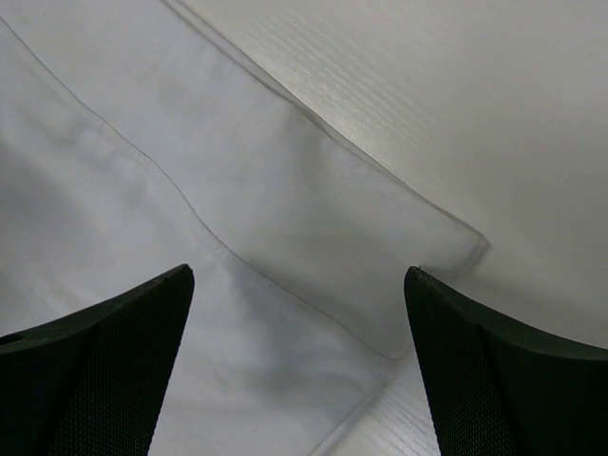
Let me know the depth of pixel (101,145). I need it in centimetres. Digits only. 20.2
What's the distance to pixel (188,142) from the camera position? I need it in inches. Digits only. 7.4
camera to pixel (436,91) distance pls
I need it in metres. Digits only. 0.152
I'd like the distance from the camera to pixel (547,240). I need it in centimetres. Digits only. 14.7
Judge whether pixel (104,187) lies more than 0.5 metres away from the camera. No.
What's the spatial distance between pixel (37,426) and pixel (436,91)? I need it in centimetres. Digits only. 16.0
